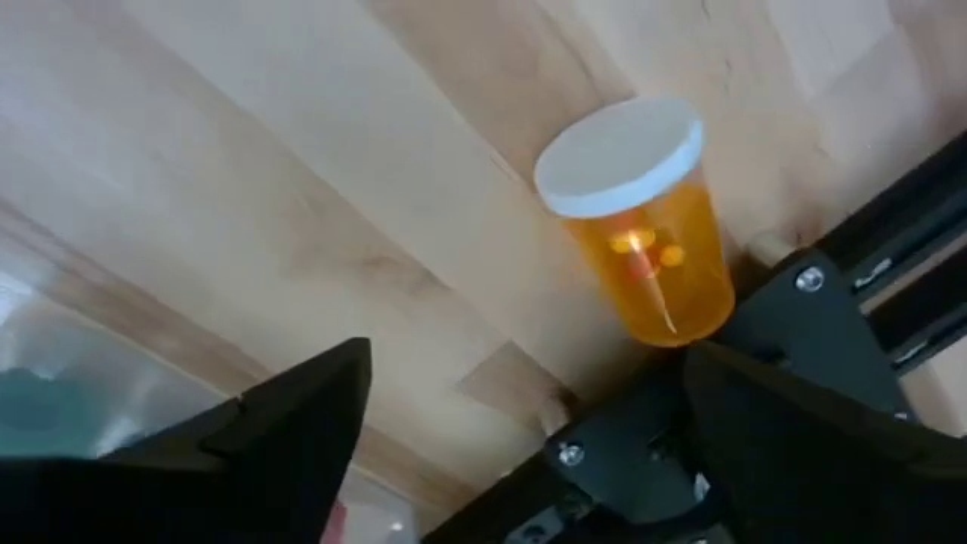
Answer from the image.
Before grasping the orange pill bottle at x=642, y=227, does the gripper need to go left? No.
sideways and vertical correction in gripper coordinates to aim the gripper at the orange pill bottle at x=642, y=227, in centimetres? Right 3.0 centimetres, up 2.3 centimetres.
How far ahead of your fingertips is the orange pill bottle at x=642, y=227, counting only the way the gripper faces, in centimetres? 2.8 centimetres.
